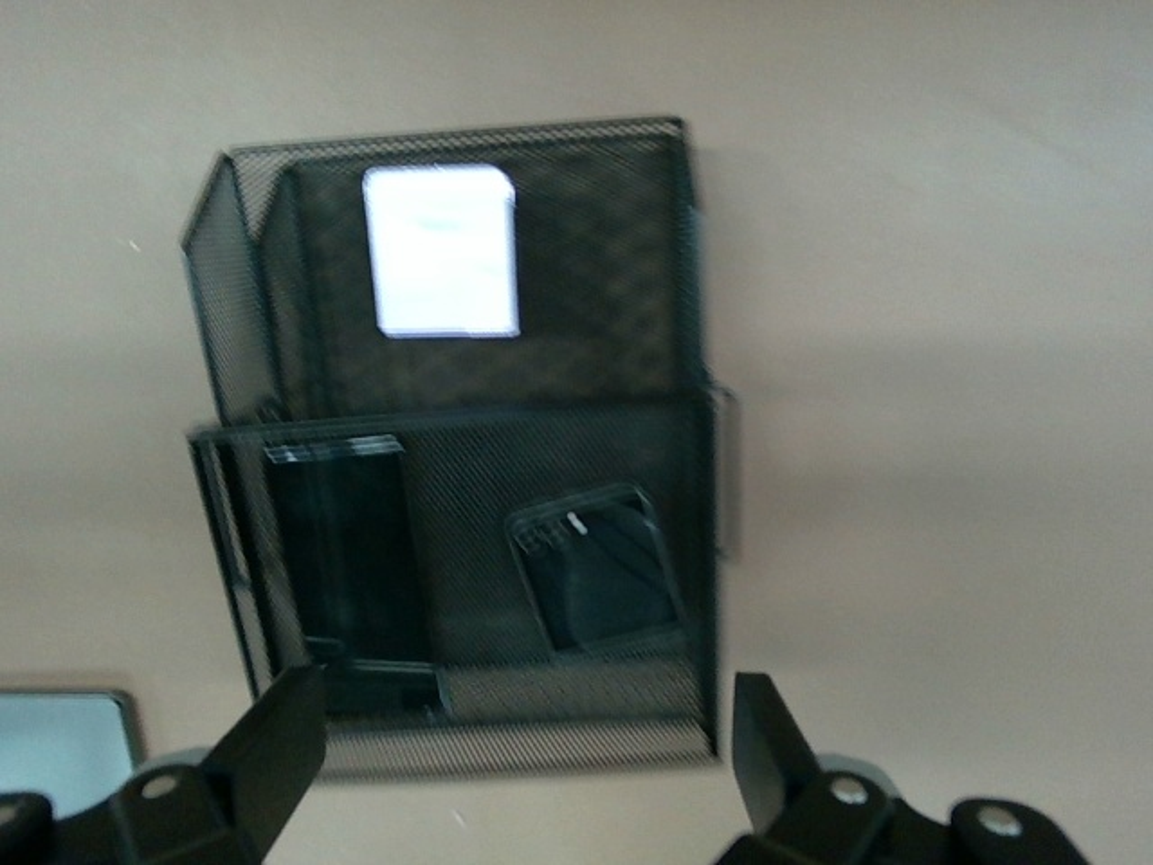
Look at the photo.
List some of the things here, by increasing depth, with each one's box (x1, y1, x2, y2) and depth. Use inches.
- black rectangular box: [184, 117, 708, 423], 16.1 in
- white card: [364, 164, 519, 339], 17.4 in
- black rectangular box: [191, 396, 717, 775], 18.5 in
- black mesh metal basket: [184, 117, 717, 777], 19.4 in
- black smartphone: [0, 690, 142, 818], 21.7 in

